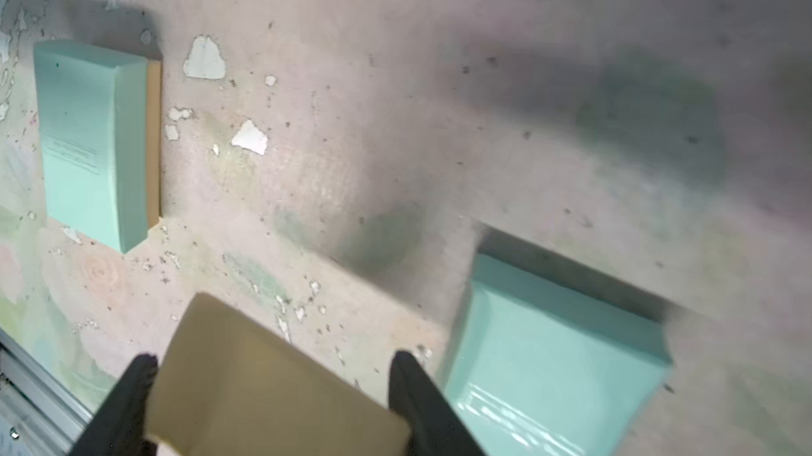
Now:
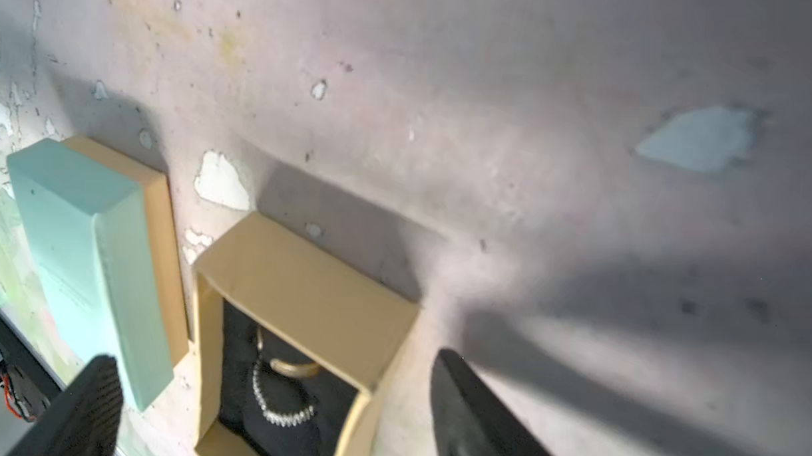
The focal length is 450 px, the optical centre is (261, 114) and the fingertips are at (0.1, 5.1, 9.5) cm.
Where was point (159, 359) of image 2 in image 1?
[140, 216]
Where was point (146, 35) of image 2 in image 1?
out of view
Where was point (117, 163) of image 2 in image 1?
[122, 54]
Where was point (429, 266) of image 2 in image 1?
[342, 86]
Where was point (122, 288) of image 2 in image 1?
[125, 137]
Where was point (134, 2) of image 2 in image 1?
out of view
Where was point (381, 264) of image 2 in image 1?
[313, 94]
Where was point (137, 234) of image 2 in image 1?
[140, 97]
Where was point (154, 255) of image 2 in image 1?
[146, 127]
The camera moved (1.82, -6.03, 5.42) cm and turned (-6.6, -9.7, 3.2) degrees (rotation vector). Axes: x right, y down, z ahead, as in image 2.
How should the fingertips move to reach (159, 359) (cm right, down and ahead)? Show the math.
Match in image 1: (140, 216)
Lens distortion: small
With the camera's turn undone = (140, 216) rotated by (6.6, 9.7, -3.2) degrees = (225, 165)
Shift in y = 165 − 359 = -194 px
Pixels from centre = 165 − 114 = 51 px
Depth = (focal length × move down − pixels from centre × move ahead) / shift = (450 × (-6.03) − 51 × 5.42) / (-194) = (-2713.5 − 276.42) / (-194) = -2989.92 / (-194) = 15.4 cm
Right of the camera ≈ -3.5 cm
Down from the camera ≈ 7.9 cm
Offset = (right, down, depth) − fingertips = (-3.5, 7.9, 15.4) − (0.1, 5.1, 9.5) = (-3.6, 2.8, 5.9) cm
Would closing now pinch that exact spot? no
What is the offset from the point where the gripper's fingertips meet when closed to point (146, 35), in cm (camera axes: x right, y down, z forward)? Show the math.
Match in image 1: out of view, so can't triangulate
Depth ≈ 12.7 cm
Right of the camera = (x − centre x) × depth / focal length = (146 − 261) × 12.7 / 450 = -3.2 cm
Down from the camera = (y − centre y) × depth / focal length = (35 − 114) × 12.7 / 450 = -2.2 cm
Offset = (right, down, depth) − fingertips = (-3.2, -2.2, 12.7) − (0.1, 5.1, 9.5) = (-3.3, -7.3, 3.2) cm
Would closing now pinch that exact spot? no
